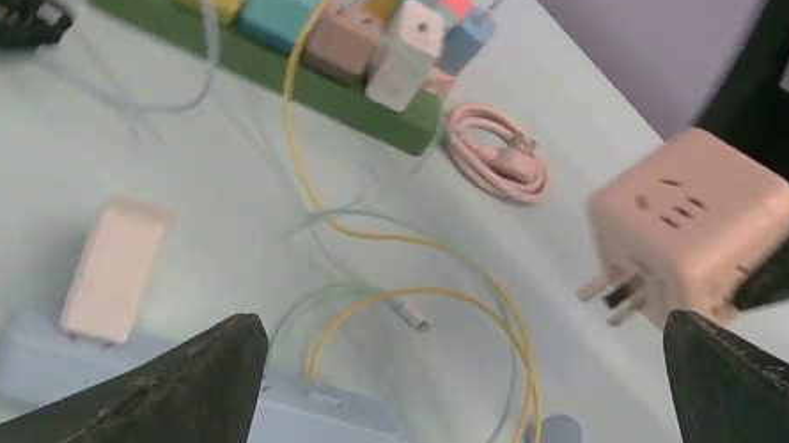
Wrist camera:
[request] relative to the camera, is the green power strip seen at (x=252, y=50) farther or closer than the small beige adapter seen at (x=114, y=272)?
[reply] Farther
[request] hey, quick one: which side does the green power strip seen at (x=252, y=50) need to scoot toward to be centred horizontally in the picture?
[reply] Right
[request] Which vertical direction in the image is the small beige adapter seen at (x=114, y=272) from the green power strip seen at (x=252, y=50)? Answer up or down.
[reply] Down
